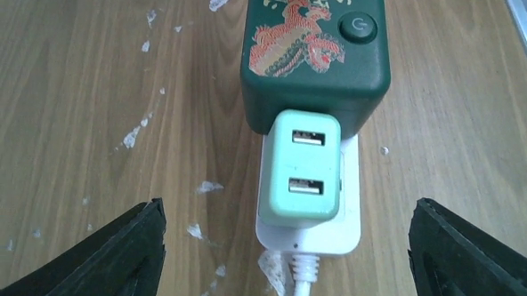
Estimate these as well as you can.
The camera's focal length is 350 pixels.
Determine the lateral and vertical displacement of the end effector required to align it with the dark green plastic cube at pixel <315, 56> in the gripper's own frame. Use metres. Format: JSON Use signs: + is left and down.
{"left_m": -0.011, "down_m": -0.030}
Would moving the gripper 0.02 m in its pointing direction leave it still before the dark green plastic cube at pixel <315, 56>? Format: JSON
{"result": true}
